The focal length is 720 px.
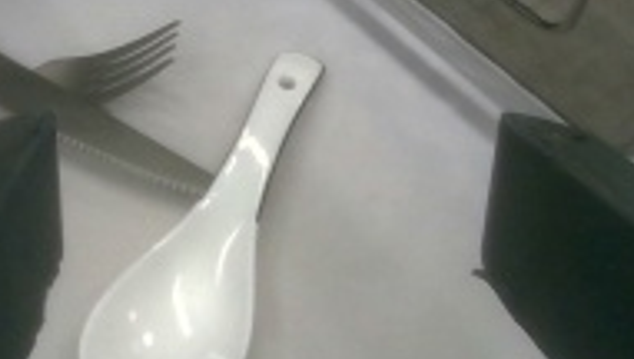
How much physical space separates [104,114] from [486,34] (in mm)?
131

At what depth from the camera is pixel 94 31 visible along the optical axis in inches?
10.16

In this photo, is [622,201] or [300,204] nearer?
[622,201]

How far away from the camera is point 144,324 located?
20.5 centimetres

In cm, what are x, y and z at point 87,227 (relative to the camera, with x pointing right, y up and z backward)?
(-7.2, -1.5, -22.1)

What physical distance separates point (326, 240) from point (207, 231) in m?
0.036

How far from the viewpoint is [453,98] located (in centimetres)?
25.0

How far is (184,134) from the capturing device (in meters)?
0.239

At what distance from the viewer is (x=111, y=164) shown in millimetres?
231

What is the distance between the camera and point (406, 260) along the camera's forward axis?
222mm

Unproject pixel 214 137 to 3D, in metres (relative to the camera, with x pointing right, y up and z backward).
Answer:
(-0.035, 0.014, -0.238)

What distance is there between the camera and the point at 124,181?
0.752 ft

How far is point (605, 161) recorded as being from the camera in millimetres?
91

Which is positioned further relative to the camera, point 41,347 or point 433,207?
point 433,207

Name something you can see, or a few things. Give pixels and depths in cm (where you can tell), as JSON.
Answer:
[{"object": "knife", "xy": [38, 98]}, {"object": "white ceramic spoon", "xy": [187, 294], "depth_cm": 21.2}, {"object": "fork", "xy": [107, 64], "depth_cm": 25.0}]

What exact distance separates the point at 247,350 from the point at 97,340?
0.041 metres

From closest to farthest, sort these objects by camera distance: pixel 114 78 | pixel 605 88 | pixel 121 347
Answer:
pixel 121 347, pixel 605 88, pixel 114 78
